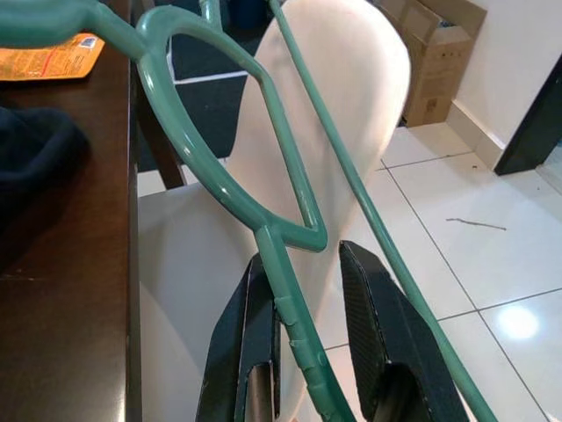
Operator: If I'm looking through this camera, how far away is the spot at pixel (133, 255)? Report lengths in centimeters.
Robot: That's 23.1 centimeters.
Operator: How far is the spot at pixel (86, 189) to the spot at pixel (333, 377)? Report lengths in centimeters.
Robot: Looks like 24.4 centimeters.
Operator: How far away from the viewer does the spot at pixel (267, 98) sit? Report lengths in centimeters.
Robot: I'd say 19.0 centimeters.
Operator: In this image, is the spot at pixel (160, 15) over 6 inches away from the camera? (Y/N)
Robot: N.
